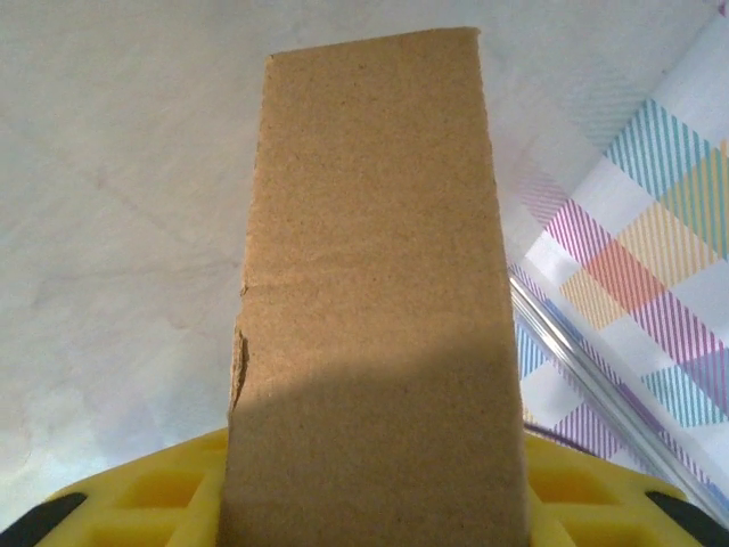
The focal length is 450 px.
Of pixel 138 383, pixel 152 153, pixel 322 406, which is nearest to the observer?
pixel 322 406

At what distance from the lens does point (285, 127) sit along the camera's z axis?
3.00 inches

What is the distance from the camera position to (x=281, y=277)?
68 mm

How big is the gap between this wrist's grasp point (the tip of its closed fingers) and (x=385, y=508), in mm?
36

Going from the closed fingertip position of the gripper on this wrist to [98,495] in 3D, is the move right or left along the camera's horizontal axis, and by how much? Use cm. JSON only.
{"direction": "left", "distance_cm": 3.7}

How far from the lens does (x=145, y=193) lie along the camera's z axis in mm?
159

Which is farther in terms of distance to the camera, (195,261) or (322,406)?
(195,261)

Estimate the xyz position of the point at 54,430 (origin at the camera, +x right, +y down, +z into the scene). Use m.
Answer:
(-0.180, 0.092, 0.263)

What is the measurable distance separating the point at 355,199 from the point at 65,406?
0.842 feet

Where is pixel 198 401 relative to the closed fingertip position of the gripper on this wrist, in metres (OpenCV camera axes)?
(-0.135, 0.072, 0.283)

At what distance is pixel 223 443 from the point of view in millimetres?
79

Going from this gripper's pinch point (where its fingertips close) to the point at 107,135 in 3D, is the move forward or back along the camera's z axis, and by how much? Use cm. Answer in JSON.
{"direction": "forward", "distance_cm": 3.9}

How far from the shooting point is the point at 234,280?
247 mm

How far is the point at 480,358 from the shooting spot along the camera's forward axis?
0.061 meters

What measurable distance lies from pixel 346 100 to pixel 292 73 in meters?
0.012

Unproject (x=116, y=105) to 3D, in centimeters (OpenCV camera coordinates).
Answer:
(-6.9, -4.8, 12.6)

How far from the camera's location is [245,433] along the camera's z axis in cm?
6.2

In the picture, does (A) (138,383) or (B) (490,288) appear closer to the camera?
(B) (490,288)

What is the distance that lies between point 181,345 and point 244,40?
0.638 feet

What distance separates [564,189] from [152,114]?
1.704 ft

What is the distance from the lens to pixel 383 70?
78mm

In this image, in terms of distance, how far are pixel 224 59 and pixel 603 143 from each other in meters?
0.462

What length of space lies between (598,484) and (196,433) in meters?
0.454

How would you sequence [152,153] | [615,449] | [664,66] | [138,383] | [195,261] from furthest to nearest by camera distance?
[615,449], [664,66], [138,383], [195,261], [152,153]

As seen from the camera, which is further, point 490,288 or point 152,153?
point 152,153

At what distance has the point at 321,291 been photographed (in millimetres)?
66

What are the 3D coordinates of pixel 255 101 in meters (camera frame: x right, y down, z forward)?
(-0.036, -0.060, 0.155)
